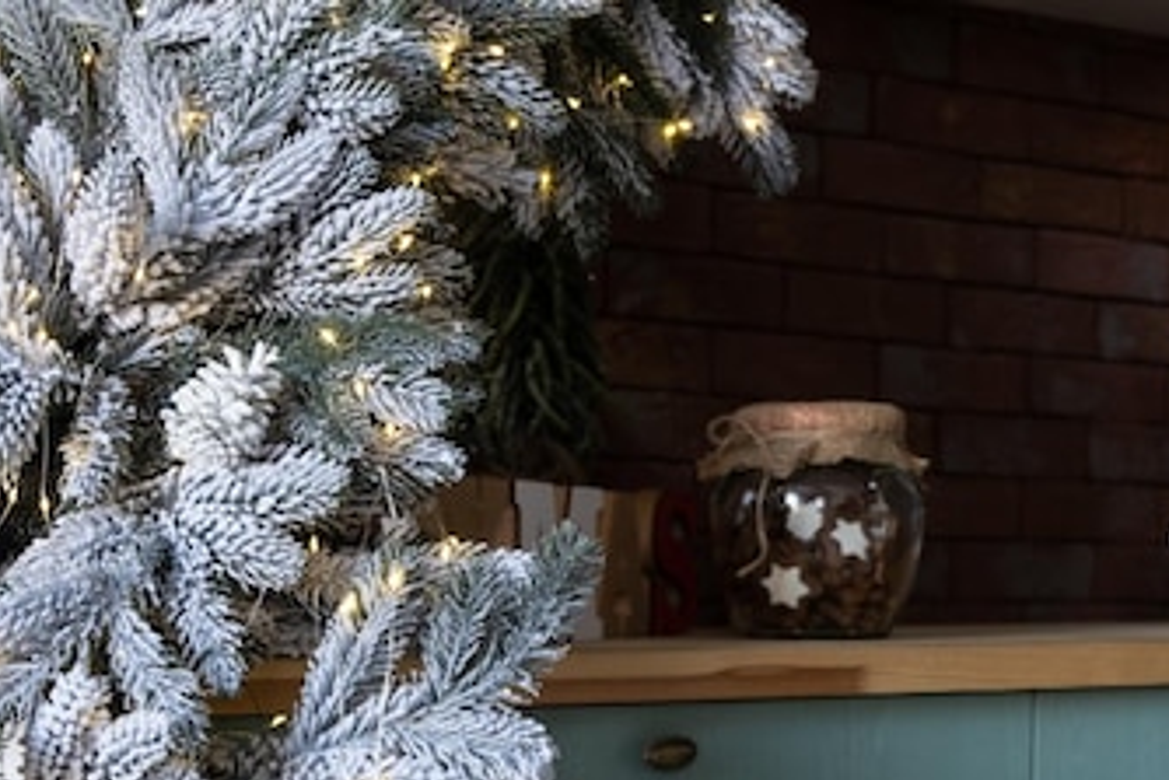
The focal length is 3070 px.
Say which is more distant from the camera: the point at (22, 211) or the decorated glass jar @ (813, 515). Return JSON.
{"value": "decorated glass jar @ (813, 515)"}
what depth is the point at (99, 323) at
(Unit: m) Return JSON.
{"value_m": 1.73}
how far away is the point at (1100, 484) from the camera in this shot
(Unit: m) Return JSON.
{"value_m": 2.80}
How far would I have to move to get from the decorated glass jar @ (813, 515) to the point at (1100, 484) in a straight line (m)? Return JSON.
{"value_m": 0.68}
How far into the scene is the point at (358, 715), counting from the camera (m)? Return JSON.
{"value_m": 1.74}
